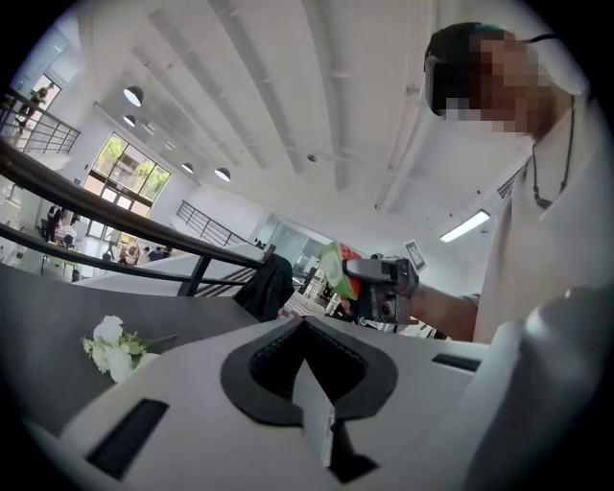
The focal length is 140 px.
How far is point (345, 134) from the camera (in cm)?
223.8
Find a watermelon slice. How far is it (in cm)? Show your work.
Pixel: (333, 254)
Opposite edges: (339, 293), (341, 243)
Apparent span = √((341 − 339)² + (293 − 243)²) = 50 px
Real span ≈ 7.3 cm
Depth = focal length × real span / apparent span = 140 × 7.3 / 50 = 20.4 cm
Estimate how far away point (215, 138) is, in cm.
357.2
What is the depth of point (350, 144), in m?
2.387
